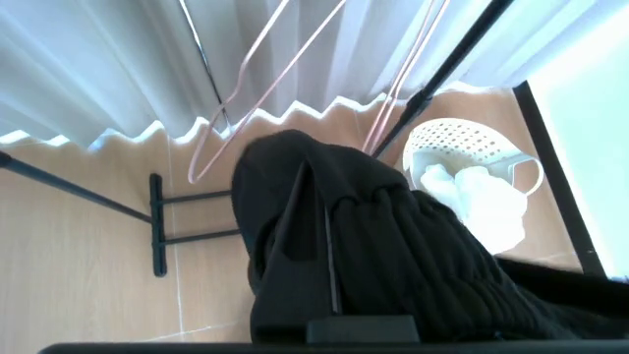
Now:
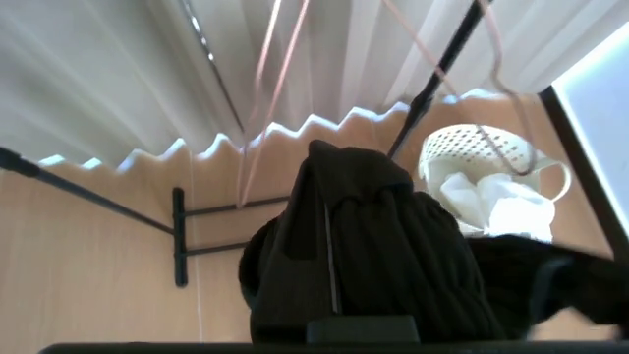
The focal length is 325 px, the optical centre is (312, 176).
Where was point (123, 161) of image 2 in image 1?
[94, 141]
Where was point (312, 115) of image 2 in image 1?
[295, 102]
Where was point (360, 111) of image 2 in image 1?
[344, 101]
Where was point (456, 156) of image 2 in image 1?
[436, 148]
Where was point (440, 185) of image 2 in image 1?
[420, 176]
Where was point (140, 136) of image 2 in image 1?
[114, 117]
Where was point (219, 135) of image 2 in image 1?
[199, 119]
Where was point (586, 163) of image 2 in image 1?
[553, 158]
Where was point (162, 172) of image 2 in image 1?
[137, 155]
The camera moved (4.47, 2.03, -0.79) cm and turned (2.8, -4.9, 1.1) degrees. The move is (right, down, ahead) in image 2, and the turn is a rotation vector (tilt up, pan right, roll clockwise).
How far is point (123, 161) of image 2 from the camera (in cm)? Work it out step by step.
Same point in image 1: (94, 141)
Lens distortion: small
Without the rotation = (94, 141) rotated by (-2.8, 4.9, -1.1) degrees = (132, 162)
Parallax in x = 132 − 123 = 9 px, too small to triangulate
Depth ≈ 140.2 cm
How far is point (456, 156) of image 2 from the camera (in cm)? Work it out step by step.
Same point in image 1: (436, 148)
Lens distortion: small
Without the rotation = (436, 148) rotated by (-2.8, 4.9, -1.1) degrees = (468, 160)
Parallax in x = 468 − 456 = 12 px
Pixels from centre = 468 − 312 = 156 px
Depth = (focal length × move right − pixels from centre × move ahead) ÷ parallax = (325 × 4.47 − 156 × (-0.79)) ÷ 12 = (1452.75 − (-123.24)) ÷ 12 = 1575.99 ÷ 12 = 131.3 cm
